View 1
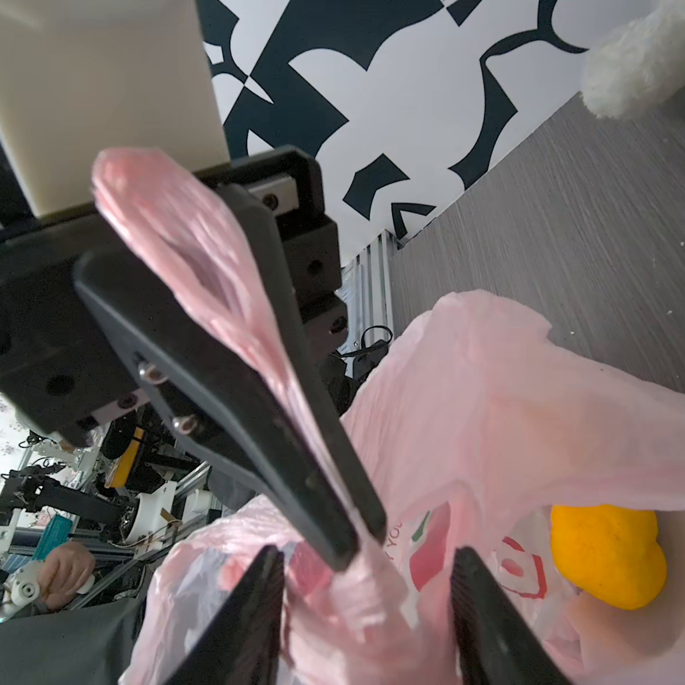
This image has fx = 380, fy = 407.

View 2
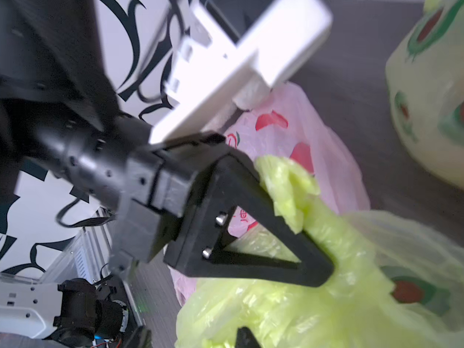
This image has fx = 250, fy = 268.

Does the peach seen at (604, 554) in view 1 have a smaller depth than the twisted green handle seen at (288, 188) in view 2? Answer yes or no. no
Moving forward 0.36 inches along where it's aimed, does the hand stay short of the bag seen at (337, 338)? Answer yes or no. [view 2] yes
